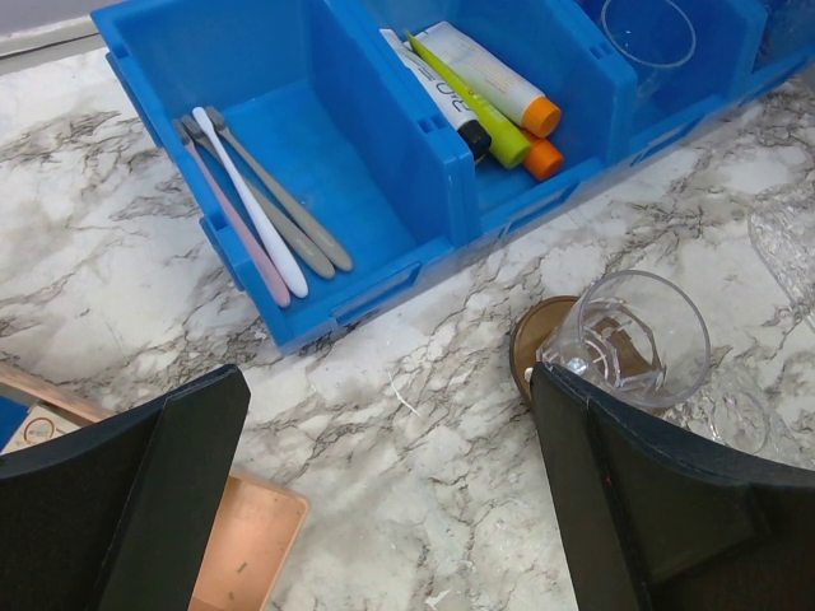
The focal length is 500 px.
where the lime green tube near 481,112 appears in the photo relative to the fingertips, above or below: above
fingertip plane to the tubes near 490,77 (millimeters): 346
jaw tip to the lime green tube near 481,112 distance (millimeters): 331
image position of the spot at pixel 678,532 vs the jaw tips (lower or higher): lower
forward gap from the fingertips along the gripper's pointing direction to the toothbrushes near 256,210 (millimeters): 230
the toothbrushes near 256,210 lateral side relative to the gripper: left
